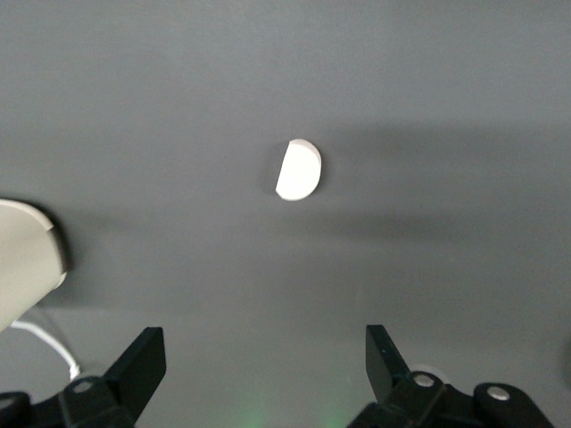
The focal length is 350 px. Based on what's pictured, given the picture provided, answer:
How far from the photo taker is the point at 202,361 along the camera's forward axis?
0.546m

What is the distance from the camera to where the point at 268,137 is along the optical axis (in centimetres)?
38.8

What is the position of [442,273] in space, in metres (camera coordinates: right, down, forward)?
(0.197, 0.071, 0.438)

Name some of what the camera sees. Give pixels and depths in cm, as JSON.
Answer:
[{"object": "small off-white bun", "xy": [297, 169], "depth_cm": 36.9}, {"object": "dark table", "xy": [429, 99], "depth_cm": 35.5}]

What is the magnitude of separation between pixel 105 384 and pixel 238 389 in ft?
1.667

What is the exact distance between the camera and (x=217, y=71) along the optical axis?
363 millimetres

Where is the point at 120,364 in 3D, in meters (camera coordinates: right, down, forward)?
(-0.058, 0.051, 0.120)

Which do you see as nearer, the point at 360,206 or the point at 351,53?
the point at 351,53

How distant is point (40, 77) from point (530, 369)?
733mm

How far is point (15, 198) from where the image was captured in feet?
1.481

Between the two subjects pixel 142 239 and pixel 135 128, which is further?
pixel 142 239

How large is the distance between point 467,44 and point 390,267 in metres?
0.259

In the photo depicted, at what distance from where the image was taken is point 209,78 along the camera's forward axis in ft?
1.204

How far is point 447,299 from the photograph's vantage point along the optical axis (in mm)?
453

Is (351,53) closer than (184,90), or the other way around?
(351,53)

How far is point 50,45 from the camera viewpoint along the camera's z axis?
368 mm

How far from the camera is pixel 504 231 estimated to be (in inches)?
16.01

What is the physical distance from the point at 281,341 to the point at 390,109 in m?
0.354
